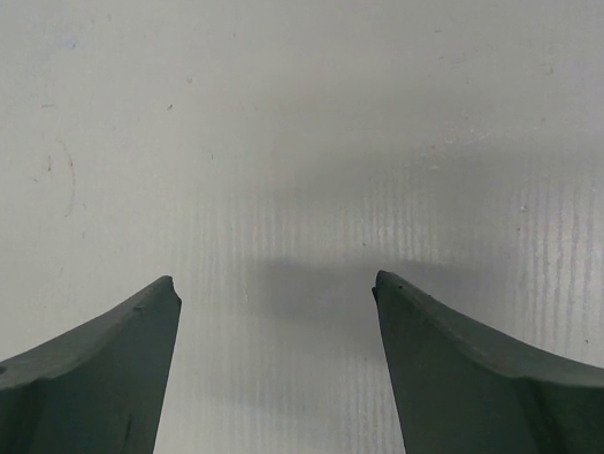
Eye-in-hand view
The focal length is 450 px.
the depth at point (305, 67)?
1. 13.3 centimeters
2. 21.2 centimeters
2
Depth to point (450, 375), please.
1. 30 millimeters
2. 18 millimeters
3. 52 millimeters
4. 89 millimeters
4
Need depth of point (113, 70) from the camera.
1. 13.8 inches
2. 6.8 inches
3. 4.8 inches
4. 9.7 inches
4
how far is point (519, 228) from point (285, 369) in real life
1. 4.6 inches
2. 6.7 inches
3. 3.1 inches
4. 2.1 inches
1
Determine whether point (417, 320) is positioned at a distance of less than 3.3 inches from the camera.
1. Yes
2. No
2
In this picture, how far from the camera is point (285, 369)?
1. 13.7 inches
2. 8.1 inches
2
